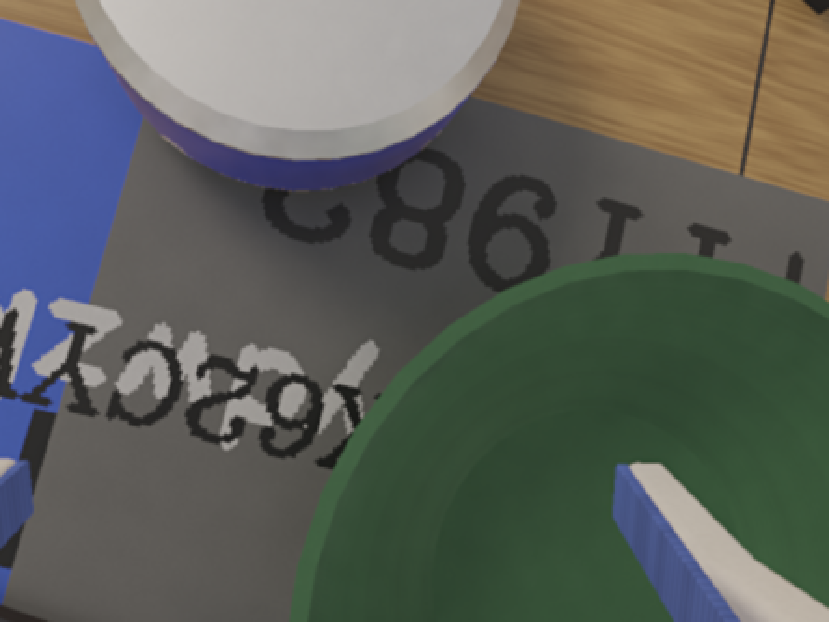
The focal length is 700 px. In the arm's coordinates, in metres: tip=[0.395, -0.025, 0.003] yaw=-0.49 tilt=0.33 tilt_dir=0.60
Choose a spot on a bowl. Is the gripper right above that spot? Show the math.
Bowl: at (526, 550)
Spot straight below the gripper: (308, 447)
Offset right in the picture ≈ 0.047 m
Offset up in the picture ≈ -0.022 m
Picture right, in the arm's axes = (cos(yaw), sin(yaw)) = (cos(-0.49), sin(-0.49)) = (0.882, -0.471)
Picture up, in the arm's axes = (-sin(yaw), cos(yaw)) = (0.471, 0.882)
Move = offset right * picture right + offset up * picture up = 0.047 * (0.882, -0.471) + (-0.022) * (0.471, 0.882) = (0.031, -0.042) m
Goal = tip + move = (0.395, -0.025) + (0.031, -0.042) = (0.426, -0.067) m
Length of the move = sqrt(0.031^2 + (-0.042)^2) = 0.052 m
Lined up (within 0.02 m)? 0.052 >= 0.02, so no
